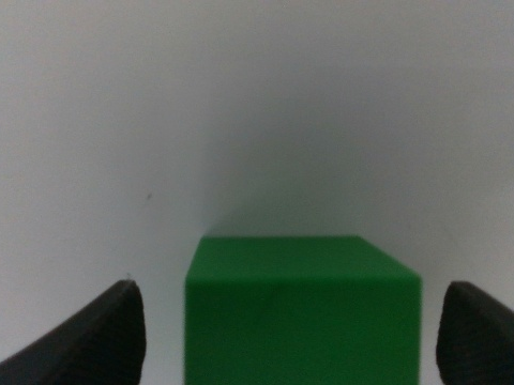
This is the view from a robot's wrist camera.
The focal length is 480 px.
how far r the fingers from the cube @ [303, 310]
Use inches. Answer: about 0.2 in
